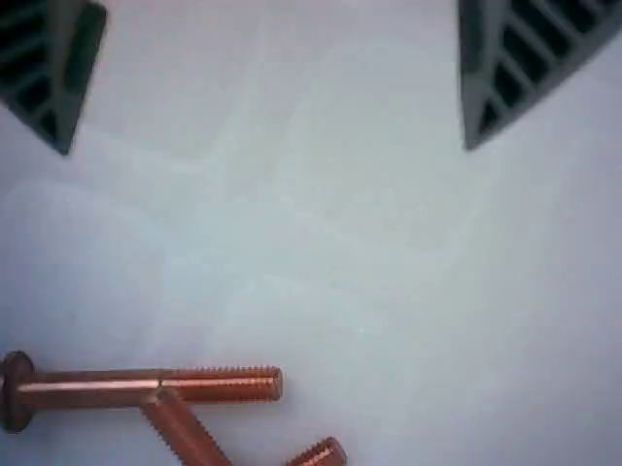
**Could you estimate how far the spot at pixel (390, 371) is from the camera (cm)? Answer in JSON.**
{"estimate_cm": 25.7}

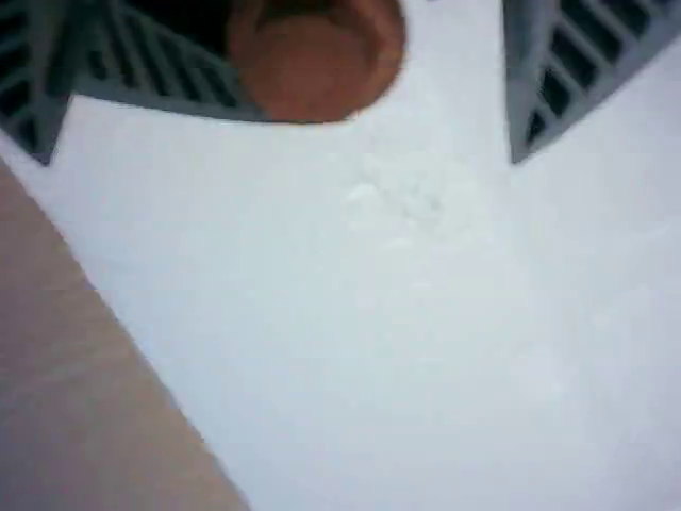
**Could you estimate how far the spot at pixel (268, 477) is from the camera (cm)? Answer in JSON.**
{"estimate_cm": 22.0}

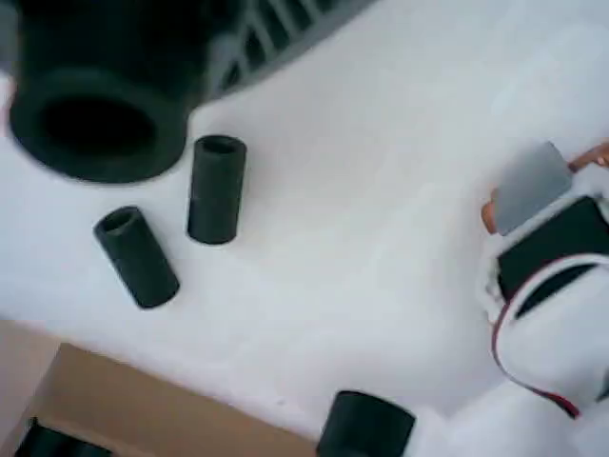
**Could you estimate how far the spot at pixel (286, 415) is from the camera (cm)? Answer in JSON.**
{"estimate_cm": 23.1}

